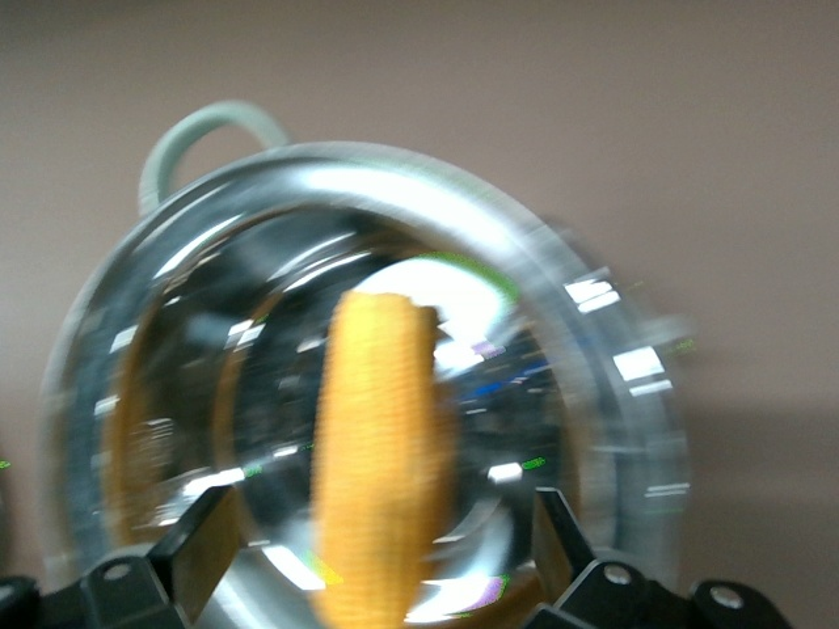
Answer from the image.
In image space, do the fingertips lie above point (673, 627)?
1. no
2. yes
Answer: 2
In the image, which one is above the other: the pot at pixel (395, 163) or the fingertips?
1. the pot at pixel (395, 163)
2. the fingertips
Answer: 1
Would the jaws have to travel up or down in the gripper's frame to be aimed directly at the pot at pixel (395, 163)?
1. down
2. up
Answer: 2
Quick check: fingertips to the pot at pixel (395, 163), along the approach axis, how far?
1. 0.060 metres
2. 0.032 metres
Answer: 2
